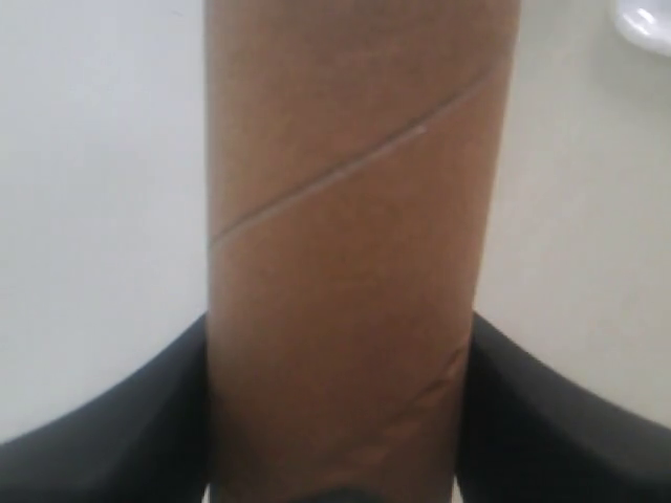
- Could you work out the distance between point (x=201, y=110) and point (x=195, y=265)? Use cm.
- ~15.8cm
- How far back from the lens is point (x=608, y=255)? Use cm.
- ~29.6cm
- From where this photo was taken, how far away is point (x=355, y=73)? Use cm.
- ~7.2cm
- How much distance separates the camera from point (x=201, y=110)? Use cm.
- ~41.7cm
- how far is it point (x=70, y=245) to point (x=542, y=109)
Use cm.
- ~37.1cm
